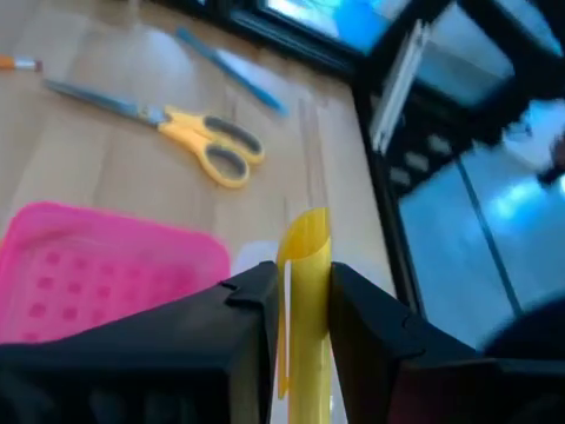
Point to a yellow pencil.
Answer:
[305, 296]

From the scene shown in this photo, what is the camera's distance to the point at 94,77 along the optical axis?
0.323m

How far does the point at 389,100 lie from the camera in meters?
0.489

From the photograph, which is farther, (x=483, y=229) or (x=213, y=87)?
(x=483, y=229)

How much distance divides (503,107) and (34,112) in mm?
623

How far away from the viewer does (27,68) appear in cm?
29.2

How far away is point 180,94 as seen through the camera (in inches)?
14.41

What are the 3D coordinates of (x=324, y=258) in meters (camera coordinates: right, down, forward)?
(0.011, 0.013, 0.108)

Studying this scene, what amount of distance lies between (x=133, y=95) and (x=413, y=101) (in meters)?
0.407

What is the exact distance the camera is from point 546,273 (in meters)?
2.322

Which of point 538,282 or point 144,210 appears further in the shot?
point 538,282

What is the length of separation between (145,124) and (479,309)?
189.7cm

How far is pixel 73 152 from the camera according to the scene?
0.276 metres

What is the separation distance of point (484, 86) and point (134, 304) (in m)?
0.661

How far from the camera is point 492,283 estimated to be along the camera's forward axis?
1998 mm

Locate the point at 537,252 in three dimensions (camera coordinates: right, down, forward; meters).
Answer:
(1.521, 0.244, 2.391)

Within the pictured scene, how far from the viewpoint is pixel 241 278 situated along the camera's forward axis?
0.092 m

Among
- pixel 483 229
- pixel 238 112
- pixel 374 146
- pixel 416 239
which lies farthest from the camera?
pixel 483 229
